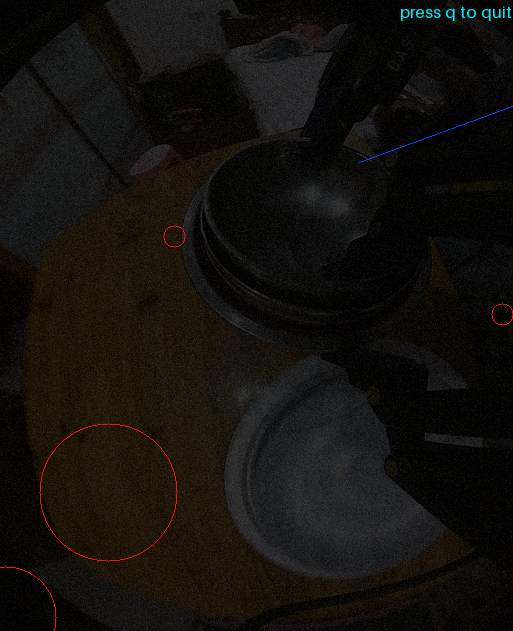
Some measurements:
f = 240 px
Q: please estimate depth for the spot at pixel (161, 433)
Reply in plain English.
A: The camera is 20.0 cm from the spot at pixel (161, 433).
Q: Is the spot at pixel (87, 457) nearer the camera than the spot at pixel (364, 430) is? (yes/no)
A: No.
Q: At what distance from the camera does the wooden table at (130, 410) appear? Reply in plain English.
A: Close to 21.2 cm.
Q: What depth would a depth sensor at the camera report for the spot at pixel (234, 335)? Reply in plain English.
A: I'd say 21.5 cm.
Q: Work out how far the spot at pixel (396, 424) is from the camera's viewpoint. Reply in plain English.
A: Its depth is about 6.3 cm.
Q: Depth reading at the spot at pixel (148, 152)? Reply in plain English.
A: I'd say 98.8 cm.
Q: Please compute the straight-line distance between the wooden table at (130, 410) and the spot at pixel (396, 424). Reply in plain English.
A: Just about 24.5 cm.
